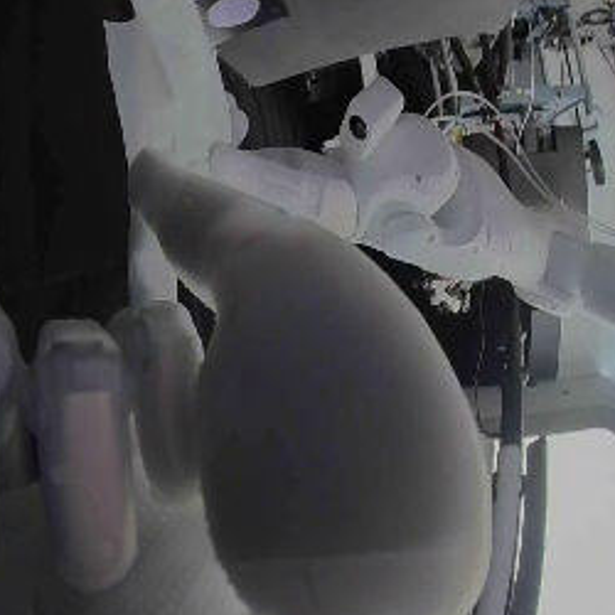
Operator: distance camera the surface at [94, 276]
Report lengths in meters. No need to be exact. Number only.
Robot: 0.53
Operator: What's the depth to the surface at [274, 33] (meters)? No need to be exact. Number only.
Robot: 0.51
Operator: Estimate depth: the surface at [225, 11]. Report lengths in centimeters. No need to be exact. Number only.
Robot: 41
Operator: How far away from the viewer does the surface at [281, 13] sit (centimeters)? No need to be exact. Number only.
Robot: 45
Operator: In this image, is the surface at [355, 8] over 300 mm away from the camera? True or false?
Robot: true
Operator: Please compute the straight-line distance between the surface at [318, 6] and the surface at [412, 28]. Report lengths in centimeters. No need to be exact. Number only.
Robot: 22
